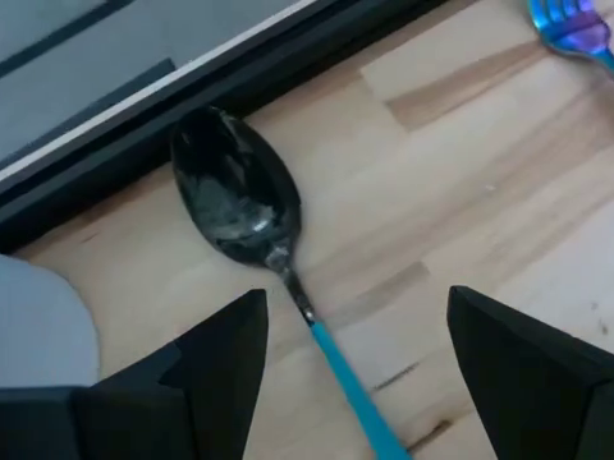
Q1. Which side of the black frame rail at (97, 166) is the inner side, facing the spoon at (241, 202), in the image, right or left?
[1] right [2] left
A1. 1

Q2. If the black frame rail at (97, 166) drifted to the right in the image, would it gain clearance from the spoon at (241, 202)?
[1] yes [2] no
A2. 2

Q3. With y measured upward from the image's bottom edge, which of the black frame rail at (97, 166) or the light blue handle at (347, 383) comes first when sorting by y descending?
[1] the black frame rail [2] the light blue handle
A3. 1

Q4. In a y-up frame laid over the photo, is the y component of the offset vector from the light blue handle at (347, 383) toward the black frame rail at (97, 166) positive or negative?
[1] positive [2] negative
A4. 1

